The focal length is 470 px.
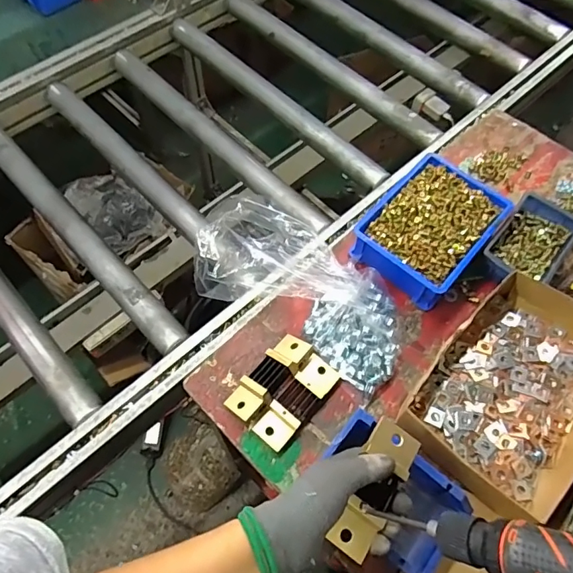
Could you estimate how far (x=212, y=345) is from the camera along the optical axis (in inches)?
25.82

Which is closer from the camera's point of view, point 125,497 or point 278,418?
point 278,418

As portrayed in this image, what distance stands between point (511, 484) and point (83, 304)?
0.81 metres

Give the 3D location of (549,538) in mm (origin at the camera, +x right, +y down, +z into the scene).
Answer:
(159, 152, 284)

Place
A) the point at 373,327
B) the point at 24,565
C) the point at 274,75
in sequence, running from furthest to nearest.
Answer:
the point at 274,75, the point at 373,327, the point at 24,565

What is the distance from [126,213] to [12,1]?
0.50 metres

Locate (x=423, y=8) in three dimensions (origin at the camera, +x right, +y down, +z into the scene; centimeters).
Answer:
(30.7, -62.3, 105.3)

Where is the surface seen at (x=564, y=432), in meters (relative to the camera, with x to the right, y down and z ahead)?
(0.335, 0.176, 0.568)

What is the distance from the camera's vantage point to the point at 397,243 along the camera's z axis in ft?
2.09

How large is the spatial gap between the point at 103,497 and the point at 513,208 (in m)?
1.17

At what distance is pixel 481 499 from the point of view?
50.0 centimetres

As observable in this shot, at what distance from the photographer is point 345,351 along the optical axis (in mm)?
610

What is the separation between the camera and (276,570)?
370 mm

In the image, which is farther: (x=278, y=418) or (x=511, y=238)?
(x=511, y=238)

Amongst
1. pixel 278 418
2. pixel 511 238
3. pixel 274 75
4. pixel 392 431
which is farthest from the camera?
pixel 274 75

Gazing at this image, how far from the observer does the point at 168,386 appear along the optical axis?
626 millimetres

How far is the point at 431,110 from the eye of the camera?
1.23 metres

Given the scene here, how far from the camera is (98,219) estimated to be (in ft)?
3.87

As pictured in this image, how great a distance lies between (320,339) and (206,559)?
307 millimetres

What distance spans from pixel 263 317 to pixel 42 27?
79.5cm

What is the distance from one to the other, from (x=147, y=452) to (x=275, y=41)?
1064mm

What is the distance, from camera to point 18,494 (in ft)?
1.86

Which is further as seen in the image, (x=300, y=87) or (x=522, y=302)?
(x=300, y=87)
